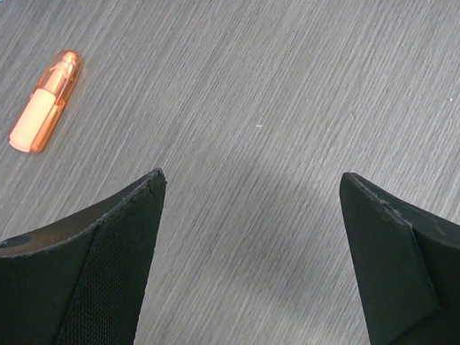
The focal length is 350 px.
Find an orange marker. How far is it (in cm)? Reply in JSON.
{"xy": [31, 132], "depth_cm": 26.1}
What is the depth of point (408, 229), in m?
0.085
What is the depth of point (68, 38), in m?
0.285
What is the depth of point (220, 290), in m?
0.247
